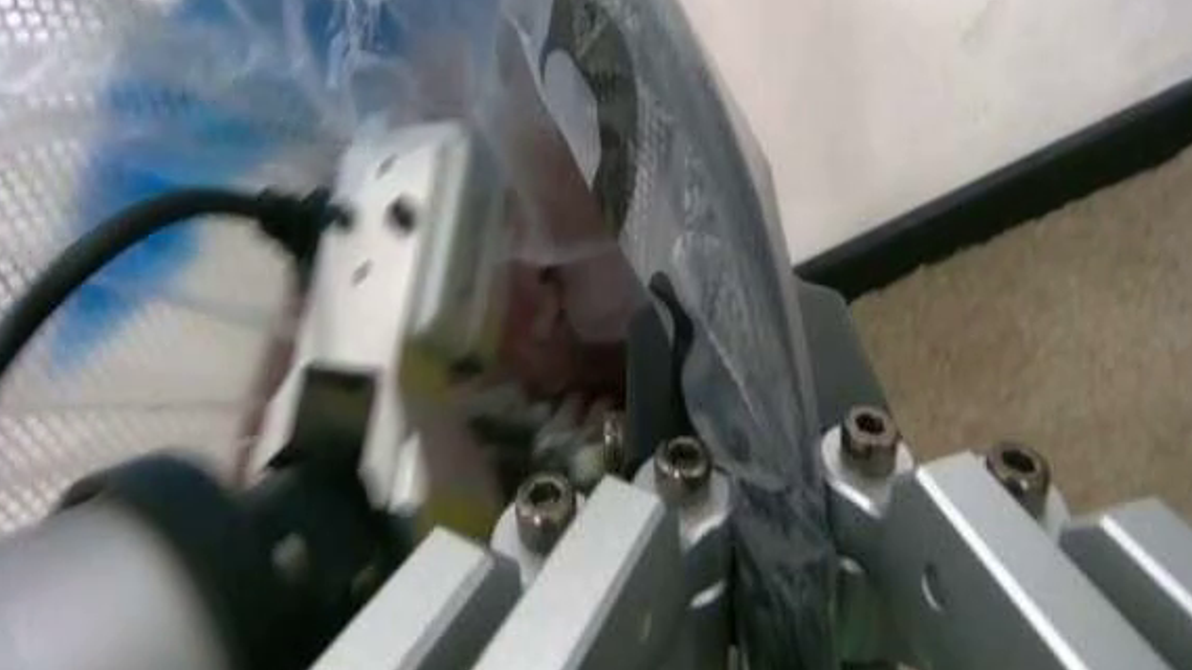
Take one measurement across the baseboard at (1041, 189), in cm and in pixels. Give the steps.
Real size ≈ 4.7 cm
Edges: (1025, 158), (1052, 210)
Apparent size = sqrt((1052 - 1025)^2 + (210 - 158)^2) = 59 px
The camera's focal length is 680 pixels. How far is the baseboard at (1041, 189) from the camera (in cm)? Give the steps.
Distance from the camera = focal length * real size / apparent size = 680 * 4.7 / 59 = 54.2 cm
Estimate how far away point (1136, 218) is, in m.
0.513
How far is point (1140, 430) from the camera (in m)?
0.447
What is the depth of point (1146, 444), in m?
0.442
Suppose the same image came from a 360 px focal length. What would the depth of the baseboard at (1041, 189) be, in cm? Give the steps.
Distance from the camera = focal length * real size / apparent size = 360 * 4.7 / 59 = 28.7 cm
